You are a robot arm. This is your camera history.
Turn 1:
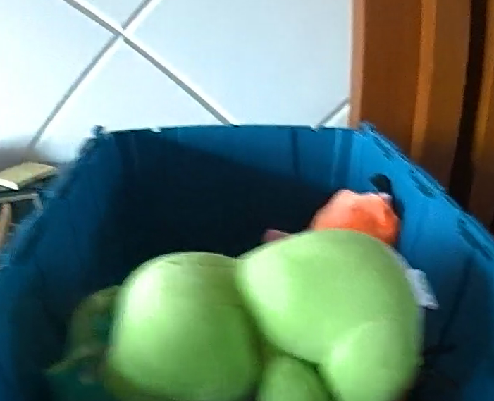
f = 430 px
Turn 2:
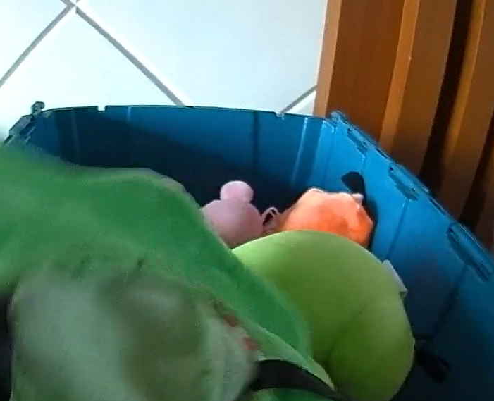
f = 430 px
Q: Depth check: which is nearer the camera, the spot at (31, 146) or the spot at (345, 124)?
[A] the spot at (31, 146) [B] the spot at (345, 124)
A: A
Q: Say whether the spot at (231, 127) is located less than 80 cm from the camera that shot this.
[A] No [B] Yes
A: B
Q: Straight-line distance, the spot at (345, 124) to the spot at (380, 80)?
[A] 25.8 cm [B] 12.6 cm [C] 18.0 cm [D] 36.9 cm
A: A
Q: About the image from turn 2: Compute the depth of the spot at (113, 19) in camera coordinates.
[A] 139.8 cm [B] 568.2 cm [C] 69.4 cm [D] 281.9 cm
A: C
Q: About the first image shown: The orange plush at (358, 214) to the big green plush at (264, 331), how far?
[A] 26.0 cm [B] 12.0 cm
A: A
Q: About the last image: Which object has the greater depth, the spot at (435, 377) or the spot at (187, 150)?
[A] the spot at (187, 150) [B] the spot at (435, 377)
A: A
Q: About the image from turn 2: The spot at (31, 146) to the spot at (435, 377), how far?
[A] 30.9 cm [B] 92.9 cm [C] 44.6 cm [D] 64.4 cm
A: C
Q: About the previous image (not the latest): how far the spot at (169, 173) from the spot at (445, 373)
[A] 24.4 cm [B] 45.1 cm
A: B
